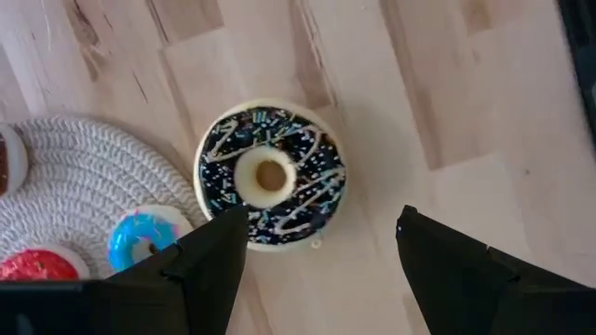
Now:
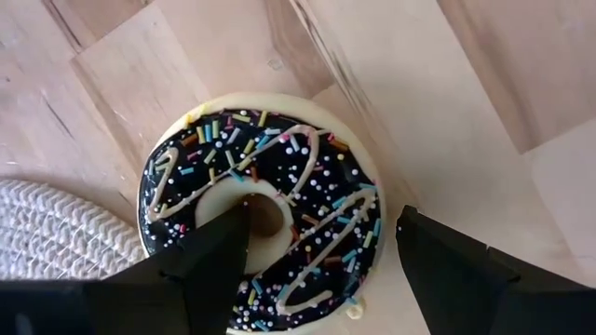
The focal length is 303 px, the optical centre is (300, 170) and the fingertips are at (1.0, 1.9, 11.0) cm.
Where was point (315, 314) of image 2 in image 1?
[297, 236]
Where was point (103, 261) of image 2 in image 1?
[153, 188]
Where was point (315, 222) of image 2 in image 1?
[309, 181]
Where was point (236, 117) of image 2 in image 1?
[277, 113]
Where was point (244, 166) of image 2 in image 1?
[275, 141]
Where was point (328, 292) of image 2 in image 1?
[308, 224]
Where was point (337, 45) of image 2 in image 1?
[335, 81]
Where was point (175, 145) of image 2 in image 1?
[237, 119]
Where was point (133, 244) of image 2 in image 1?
[177, 180]
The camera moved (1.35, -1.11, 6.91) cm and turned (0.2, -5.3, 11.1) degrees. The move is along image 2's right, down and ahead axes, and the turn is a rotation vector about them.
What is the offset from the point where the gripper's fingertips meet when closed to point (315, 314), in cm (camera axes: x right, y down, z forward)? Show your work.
Match in image 1: (297, 236)
Lens distortion: small
Without the rotation = (297, 236) rotated by (-0.2, 5.3, -11.1) degrees = (338, 234)
Disparity in y = 234 - 314 = -80 px
Pixels from centre = 234 - 170 = 64 px
Depth = (focal length * move down - pixels from centre * move ahead) / disparity = (303 * (-1.11) - 64 * 6.91) / (-80) = (-336.33 - 442.24) / (-80) = -778.57 / (-80) = 9.7 cm
Right of the camera = (x - centre x) * depth / focal length = (315 - 300) * 9.7 / 303 = 0.5 cm
Down from the camera = (y - centre y) * depth / focal length = (314 - 170) * 9.7 / 303 = 4.6 cm
From the fingertips = (right, down, depth) - fingertips = (0.5, 4.6, 9.7) - (1.0, 1.9, 11.0) = (-0.5, 2.7, -1.3) cm
If I closed now, would that point be between the fingertips? no
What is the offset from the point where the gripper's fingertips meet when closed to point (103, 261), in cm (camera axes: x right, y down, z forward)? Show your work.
Match in image 1: (153, 188)
Lens distortion: small
Without the rotation = (153, 188) rotated by (-0.2, 5.3, -11.1) degrees = (192, 213)
Disparity in x = 192 - 103 = 89 px
Pixels from centre = 192 - 300 = -108 px
Depth = (focal length * move right - pixels from centre * move ahead) / disparity = (303 * 1.35 - (-108) * 6.91) / 89 = (409.05 - (-746.28)) / 89 = 1155.33 / 89 = 13.0 cm
Right of the camera = (x - centre x) * depth / focal length = (103 - 300) * 13.0 / 303 = -8.5 cm
Down from the camera = (y - centre y) * depth / focal length = (261 - 170) * 13.0 / 303 = 3.9 cm
From the fingertips = (right, down, depth) - fingertips = (-8.5, 3.9, 13.0) - (1.0, 1.9, 11.0) = (-9.5, 2.0, 2.0) cm
If I closed now, would that point be between the fingertips? no
